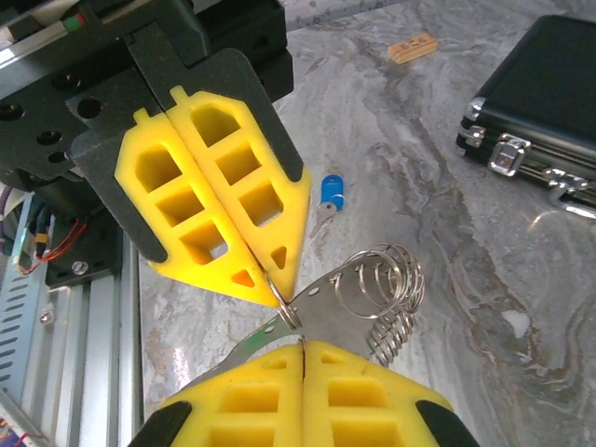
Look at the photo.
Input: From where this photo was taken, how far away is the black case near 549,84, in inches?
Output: 13.1 inches
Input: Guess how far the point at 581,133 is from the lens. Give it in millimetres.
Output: 293 millimetres
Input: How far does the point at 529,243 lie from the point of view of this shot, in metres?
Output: 0.316 metres
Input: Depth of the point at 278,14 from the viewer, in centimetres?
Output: 12.6 centimetres
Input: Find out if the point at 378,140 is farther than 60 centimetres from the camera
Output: Nope
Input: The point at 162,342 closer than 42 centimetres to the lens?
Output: Yep
